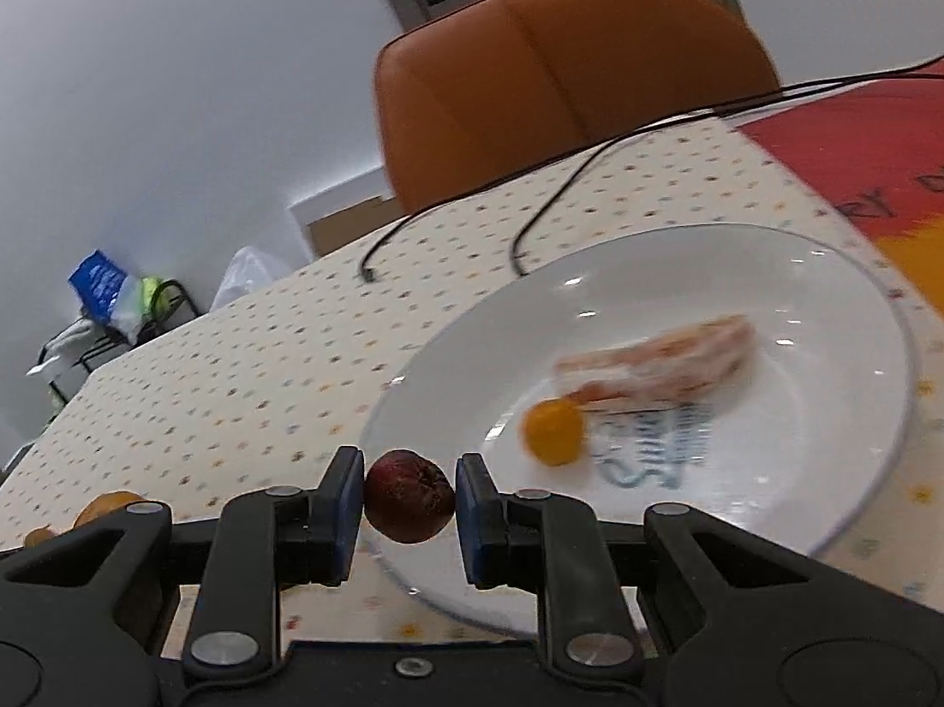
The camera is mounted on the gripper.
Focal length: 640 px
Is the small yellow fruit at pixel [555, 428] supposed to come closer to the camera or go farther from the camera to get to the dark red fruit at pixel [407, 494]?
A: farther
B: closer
B
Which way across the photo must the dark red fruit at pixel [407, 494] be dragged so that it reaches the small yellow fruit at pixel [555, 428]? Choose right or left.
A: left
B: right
B
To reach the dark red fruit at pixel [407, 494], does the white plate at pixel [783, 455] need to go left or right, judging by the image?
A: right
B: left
B
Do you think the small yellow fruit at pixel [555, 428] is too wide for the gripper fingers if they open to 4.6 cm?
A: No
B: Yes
A
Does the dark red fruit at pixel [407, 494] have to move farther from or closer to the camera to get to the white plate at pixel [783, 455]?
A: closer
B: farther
B
